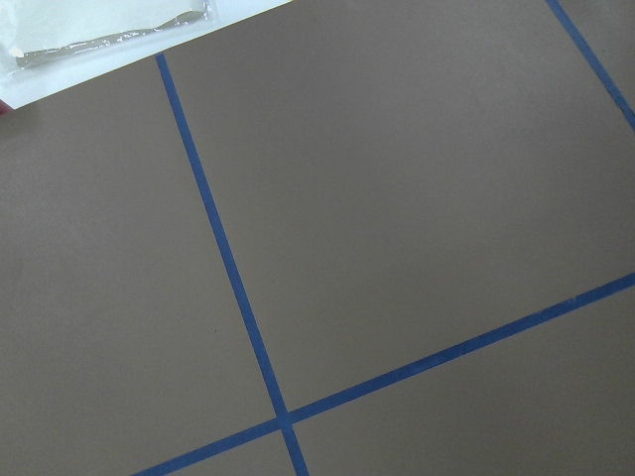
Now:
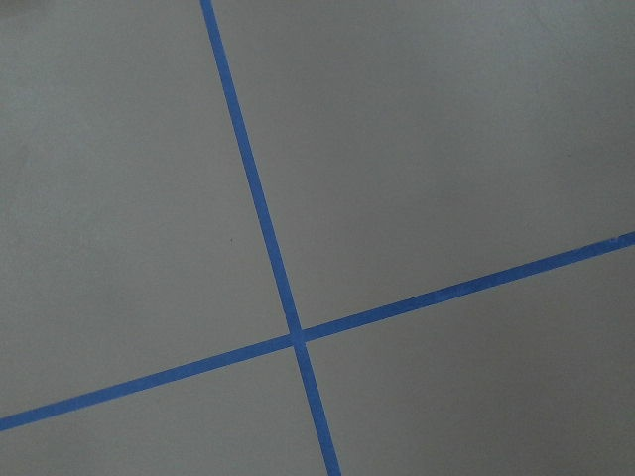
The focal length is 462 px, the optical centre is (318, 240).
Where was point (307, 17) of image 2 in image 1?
[271, 120]
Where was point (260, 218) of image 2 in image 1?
[241, 308]
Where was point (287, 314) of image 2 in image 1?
[272, 399]
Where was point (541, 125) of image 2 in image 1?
[490, 199]
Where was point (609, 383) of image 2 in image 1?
[584, 439]
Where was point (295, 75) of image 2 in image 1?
[264, 173]
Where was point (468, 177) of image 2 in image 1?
[430, 252]
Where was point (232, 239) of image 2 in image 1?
[216, 330]
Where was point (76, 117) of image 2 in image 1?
[67, 227]
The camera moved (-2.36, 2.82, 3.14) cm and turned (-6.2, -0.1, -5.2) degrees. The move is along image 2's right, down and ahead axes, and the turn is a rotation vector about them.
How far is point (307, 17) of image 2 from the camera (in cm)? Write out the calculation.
Same point in image 1: (271, 120)
Lens distortion: small
Corrected for the turn = (271, 120) rotated by (6.2, 0.1, 5.2) degrees = (284, 61)
Parallax in y = 61 - 17 = 44 px
Pixels from centre = 61 - 240 = -179 px
Depth = (focal length × move down - pixels from centre × move ahead) / parallax = (462 × 2.82 - (-179) × 3.14) / 44 = (1302.84 - (-562.06)) / 44 = 1864.9 / 44 = 42.4 cm
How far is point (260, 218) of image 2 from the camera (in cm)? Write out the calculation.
Same point in image 1: (241, 308)
Lens distortion: small
Corrected for the turn = (241, 308) rotated by (6.2, 0.1, 5.2) degrees = (239, 250)
Parallax in y = 250 - 218 = 32 px
Pixels from centre = 250 - 240 = 10 px
Depth = (focal length × move down - pixels from centre × move ahead) / parallax = (462 × 2.82 - 10 × 3.14) / 32 = (1302.84 - 31.4) / 32 = 1271.44 / 32 = 39.7 cm
